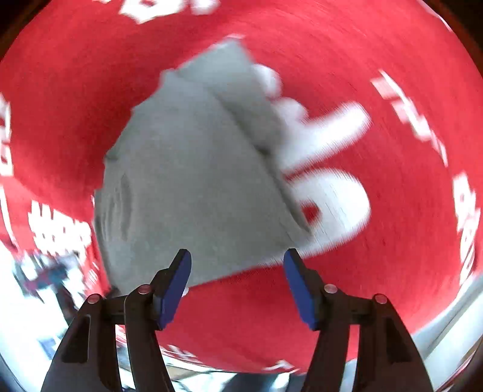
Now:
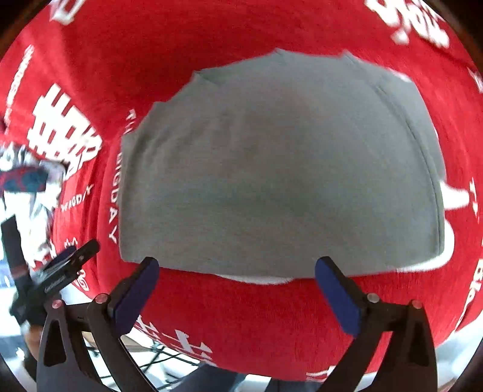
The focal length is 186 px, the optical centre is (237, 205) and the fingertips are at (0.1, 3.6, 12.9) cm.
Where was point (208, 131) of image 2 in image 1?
[120, 203]
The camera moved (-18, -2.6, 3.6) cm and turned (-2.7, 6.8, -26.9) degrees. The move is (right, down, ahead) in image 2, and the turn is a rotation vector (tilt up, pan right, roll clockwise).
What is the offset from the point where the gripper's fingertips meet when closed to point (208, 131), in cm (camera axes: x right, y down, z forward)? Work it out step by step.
Same point in image 1: (120, 203)
Lens distortion: too large to triangulate
Estimated depth: about 22.6 cm
Right of the camera: about -3.7 cm
Down from the camera: about -9.6 cm
Offset = (right, down, depth) - fingertips = (-3.7, -9.6, 22.6) - (0.1, 3.6, 12.9) = (-3.8, -13.2, 9.7) cm
Between the fingers? no
